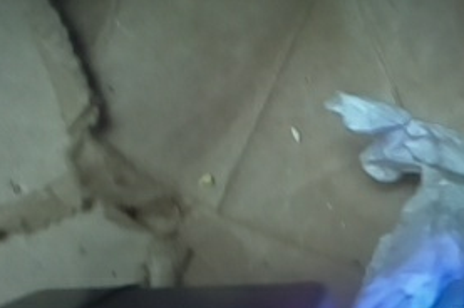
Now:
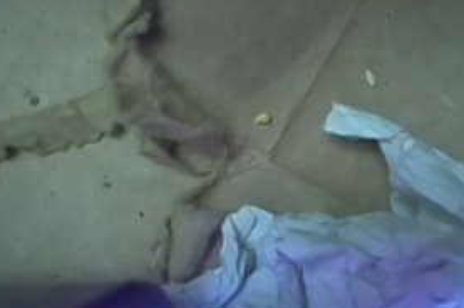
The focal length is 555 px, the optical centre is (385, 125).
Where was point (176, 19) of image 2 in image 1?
[122, 109]
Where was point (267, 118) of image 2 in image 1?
[209, 179]
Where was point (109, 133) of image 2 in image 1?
[80, 208]
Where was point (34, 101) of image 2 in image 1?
[16, 189]
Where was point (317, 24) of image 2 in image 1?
[243, 96]
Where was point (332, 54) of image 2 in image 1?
[259, 119]
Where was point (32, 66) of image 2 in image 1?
[11, 162]
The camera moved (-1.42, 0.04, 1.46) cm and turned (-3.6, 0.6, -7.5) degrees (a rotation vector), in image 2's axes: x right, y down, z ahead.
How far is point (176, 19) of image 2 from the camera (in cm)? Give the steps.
In image 1: (122, 109)
Lens distortion: small
Corrected for the turn = (122, 109) rotated by (3.6, -0.6, 7.5) degrees = (120, 39)
Shift in x = 120 - 176 = -56 px
Pixels from centre = 120 - 385 = -265 px
Depth = (focal length * move right - pixels from centre * move ahead) / shift = (555 * (-1.42) - (-265) * 1.46) / (-56) = (-788.1 - (-386.9)) / (-56) = -401.2 / (-56) = 7.2 cm
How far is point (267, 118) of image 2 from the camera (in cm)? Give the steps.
In image 1: (209, 179)
Lens distortion: small
Corrected for the turn = (209, 179) rotated by (3.6, -0.6, 7.5) degrees = (200, 120)
Shift in x = 200 - 267 = -67 px
Pixels from centre = 200 - 385 = -185 px
Depth = (focal length * move right - pixels from centre * move ahead) / shift = (555 * (-1.42) - (-185) * 1.46) / (-67) = (-788.1 - (-270.1)) / (-67) = -518 / (-67) = 7.7 cm
